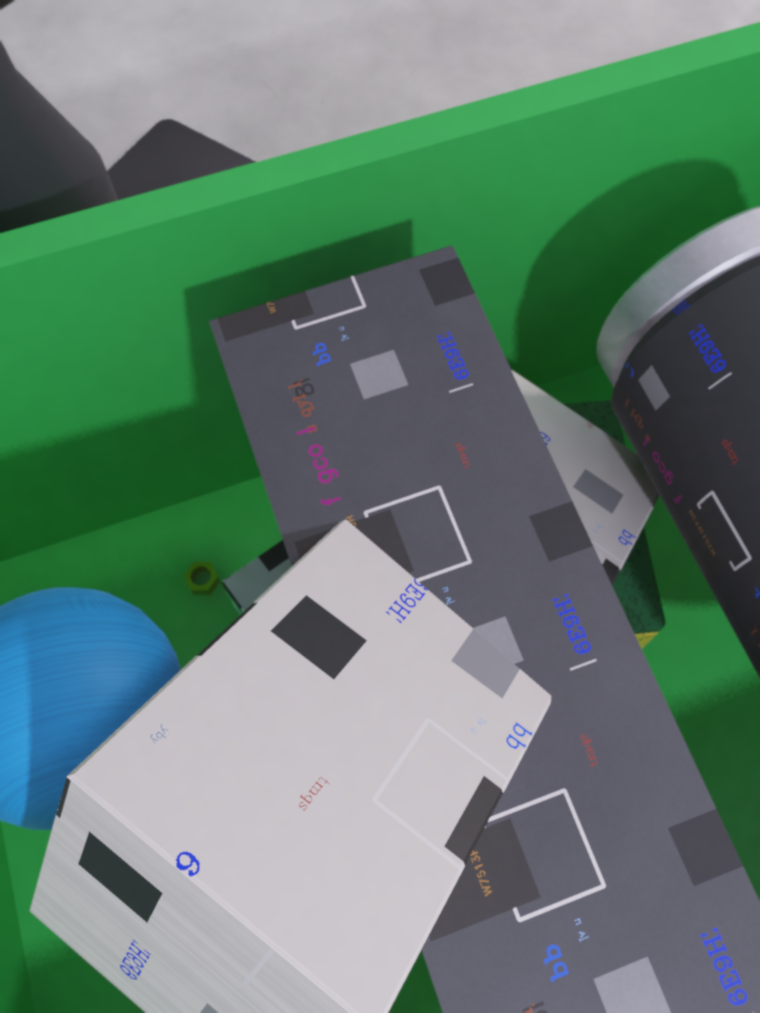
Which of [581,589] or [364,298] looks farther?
[364,298]

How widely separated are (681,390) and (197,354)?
162mm

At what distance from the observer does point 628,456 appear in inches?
11.51

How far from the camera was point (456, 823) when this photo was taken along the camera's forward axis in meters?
0.172

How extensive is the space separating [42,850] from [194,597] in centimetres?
11.3

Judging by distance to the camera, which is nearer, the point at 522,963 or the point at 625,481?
the point at 522,963

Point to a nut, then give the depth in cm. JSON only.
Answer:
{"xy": [195, 572], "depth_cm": 37.9}

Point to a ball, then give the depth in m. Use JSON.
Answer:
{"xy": [68, 689], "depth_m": 0.197}

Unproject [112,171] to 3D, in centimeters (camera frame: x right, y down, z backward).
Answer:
(-14.3, -17.9, -47.0)

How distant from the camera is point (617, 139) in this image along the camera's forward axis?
0.285 m

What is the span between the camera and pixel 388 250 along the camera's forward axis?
0.963ft

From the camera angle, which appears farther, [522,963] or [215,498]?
[215,498]

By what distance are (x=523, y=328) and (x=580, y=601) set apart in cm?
18.4

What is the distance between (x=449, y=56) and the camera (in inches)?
20.27

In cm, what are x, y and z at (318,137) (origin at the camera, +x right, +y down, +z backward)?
(-3.5, -20.6, -49.0)

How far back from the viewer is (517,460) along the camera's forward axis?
0.740 feet

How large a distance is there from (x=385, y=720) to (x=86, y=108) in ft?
1.481

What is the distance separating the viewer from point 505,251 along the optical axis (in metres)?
0.317

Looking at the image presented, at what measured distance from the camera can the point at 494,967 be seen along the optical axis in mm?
185
